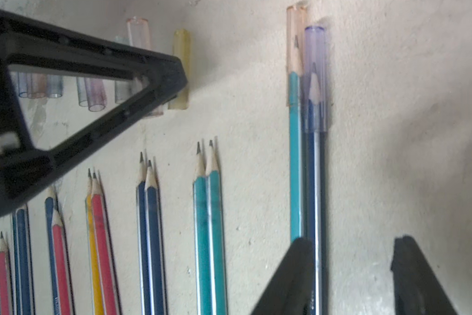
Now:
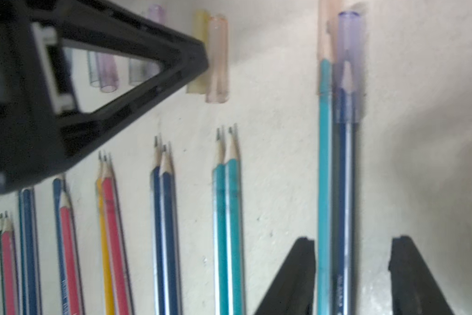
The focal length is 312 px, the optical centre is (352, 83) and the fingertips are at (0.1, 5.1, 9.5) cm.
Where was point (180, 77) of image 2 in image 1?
[153, 98]
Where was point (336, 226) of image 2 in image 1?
[307, 232]
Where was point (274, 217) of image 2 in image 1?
[252, 226]
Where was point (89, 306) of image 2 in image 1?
out of view
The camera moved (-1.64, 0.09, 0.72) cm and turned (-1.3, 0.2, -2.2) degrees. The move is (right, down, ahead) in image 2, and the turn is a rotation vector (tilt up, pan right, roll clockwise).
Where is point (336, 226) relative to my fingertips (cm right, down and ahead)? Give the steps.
Match in image 1: (307, 232)
Lens distortion: small
Corrected for the turn = (307, 232) rotated by (1.3, -0.2, 2.2) degrees = (301, 222)
Disparity in x = 301 - 336 = -35 px
Pixels from centre = 301 - 352 = -51 px
Depth = (focal length * move right - pixels from centre * move ahead) / disparity = (312 * (-1.64) - (-51) * 0.72) / (-35) = (-511.68 - (-36.72)) / (-35) = -474.96 / (-35) = 13.6 cm
Right of the camera ~ -0.7 cm
Down from the camera ~ 5.8 cm
From the fingertips = (right, down, depth) - fingertips = (-0.7, 5.8, 13.6) - (0.1, 5.1, 9.5) = (-0.8, 0.7, 4.1) cm
Between the fingers? no
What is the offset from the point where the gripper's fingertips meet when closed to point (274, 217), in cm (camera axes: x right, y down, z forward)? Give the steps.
Match in image 1: (252, 226)
Lens distortion: small
Corrected for the turn = (252, 226) rotated by (1.3, -0.2, 2.2) degrees = (247, 214)
Disparity in x = 247 - 274 = -27 px
Pixels from centre = 247 - 352 = -105 px
Depth = (focal length * move right - pixels from centre * move ahead) / disparity = (312 * (-1.64) - (-105) * 0.72) / (-27) = (-511.68 - (-75.6)) / (-27) = -436.08 / (-27) = 16.2 cm
Right of the camera ~ -4.0 cm
Down from the camera ~ 6.4 cm
From the fingertips = (right, down, depth) - fingertips = (-4.0, 6.4, 16.2) - (0.1, 5.1, 9.5) = (-4.1, 1.3, 6.7) cm
Between the fingers? no
